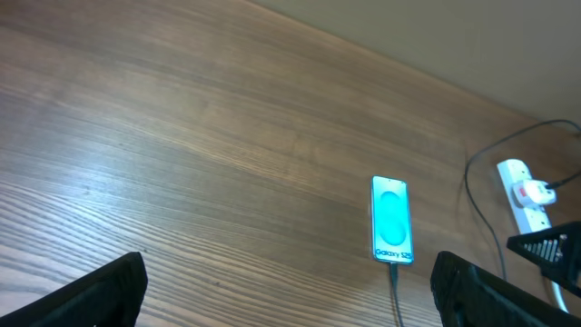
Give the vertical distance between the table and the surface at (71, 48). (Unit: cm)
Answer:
Relative to the table, the height of the surface at (71, 48) is 0.0 centimetres.
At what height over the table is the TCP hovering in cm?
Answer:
To bring its tips level with the table, the hand must descend 33.6 centimetres.
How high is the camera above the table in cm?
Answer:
The lens's height over the table is 43.3 centimetres.
